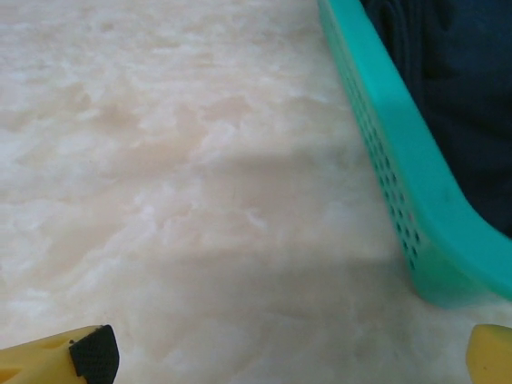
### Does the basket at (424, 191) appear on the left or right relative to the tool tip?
The answer is right.

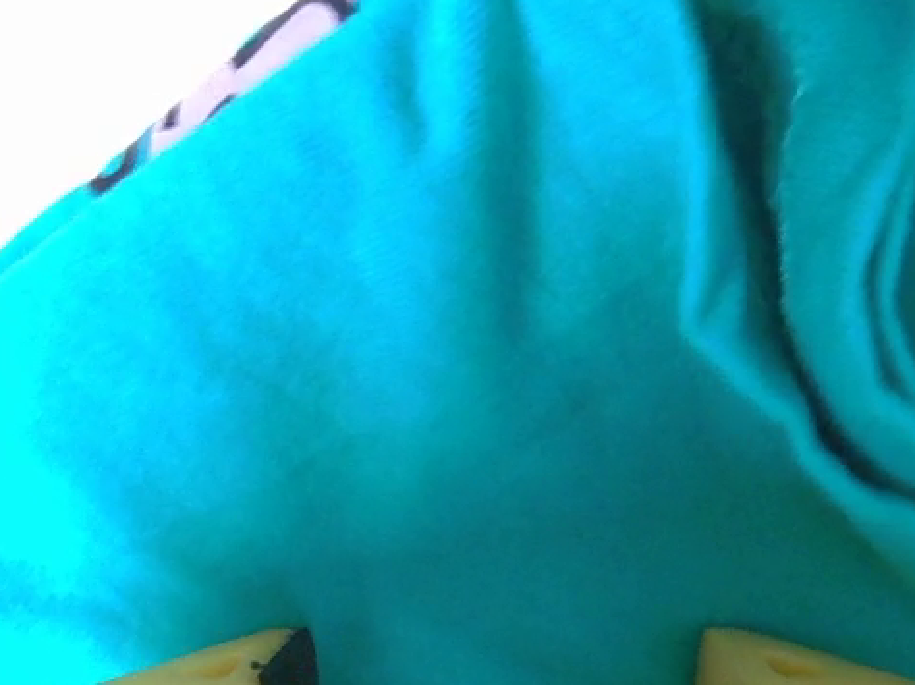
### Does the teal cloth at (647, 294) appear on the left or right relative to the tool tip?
The answer is right.

